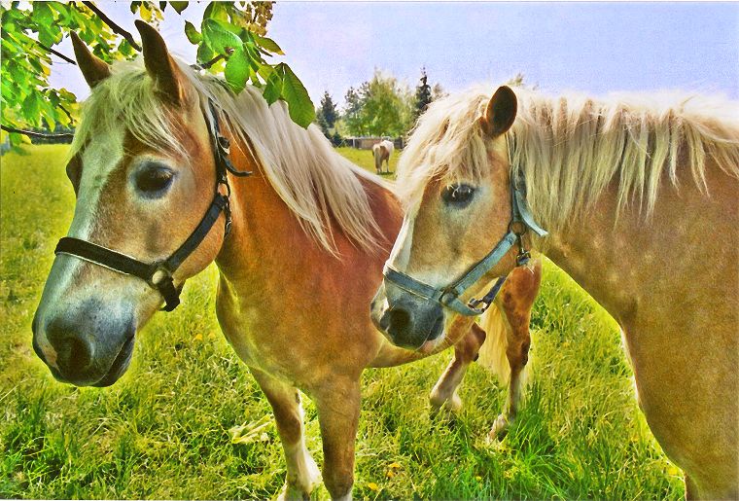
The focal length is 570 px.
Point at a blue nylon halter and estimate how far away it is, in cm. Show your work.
Position in the image: (481, 266)
Edges: (425, 299), (532, 219)
Span in pixels = sqrt((532 - 425)**2 + (299 - 219)**2) = 134 px
Actual span ~ 28.0 cm
Distance from the camera = focal length * actual span / span in pixels = 570 * 28.0 / 134 = 119.1 cm
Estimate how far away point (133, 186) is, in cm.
109.6
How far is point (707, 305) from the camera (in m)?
1.141
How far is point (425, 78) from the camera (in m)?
1.768
